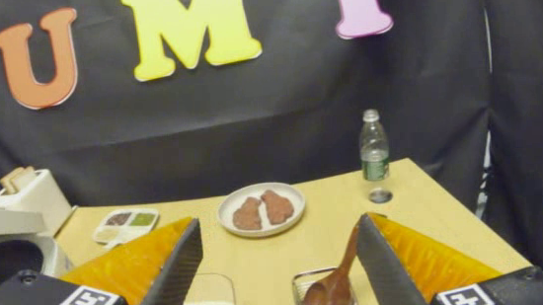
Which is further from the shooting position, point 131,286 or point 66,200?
point 66,200

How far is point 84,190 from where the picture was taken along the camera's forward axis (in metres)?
0.859

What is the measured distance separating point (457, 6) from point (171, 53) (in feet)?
2.842

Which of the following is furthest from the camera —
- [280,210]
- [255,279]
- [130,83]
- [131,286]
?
[130,83]

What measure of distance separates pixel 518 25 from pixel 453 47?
232 mm

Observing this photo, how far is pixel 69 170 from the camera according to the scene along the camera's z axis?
0.832 metres

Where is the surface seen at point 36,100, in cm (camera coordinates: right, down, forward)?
(-70.6, -13.9, 74.5)

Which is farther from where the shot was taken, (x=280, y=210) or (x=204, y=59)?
(x=204, y=59)

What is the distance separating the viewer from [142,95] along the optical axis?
805mm

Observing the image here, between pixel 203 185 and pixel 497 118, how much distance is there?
3.092ft

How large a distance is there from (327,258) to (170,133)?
551mm

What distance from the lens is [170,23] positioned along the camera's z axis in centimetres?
75.4

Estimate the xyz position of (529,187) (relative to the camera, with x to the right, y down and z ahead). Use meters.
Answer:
(0.784, 0.167, 0.733)

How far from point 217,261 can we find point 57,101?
673 millimetres

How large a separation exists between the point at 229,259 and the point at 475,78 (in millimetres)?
898

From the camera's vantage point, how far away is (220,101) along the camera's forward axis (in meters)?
0.827

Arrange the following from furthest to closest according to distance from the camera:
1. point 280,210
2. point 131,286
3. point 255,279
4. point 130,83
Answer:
point 130,83 → point 280,210 → point 255,279 → point 131,286

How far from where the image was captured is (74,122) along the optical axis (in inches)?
31.19

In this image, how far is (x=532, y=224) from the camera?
729 millimetres

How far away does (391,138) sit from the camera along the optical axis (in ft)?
2.967

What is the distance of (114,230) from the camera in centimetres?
69.5

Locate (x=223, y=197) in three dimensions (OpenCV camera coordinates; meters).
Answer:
(-0.122, 0.136, 0.808)

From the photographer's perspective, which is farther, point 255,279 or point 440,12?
point 440,12
